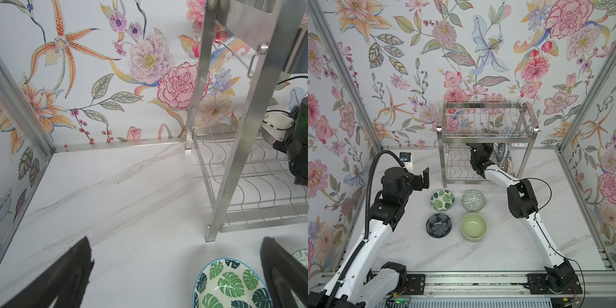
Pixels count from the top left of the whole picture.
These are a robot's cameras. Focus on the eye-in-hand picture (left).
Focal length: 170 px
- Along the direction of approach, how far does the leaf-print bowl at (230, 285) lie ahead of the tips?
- Around 11.1 cm forward.
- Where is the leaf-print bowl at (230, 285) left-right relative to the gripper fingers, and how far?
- That's 9.9 cm right.
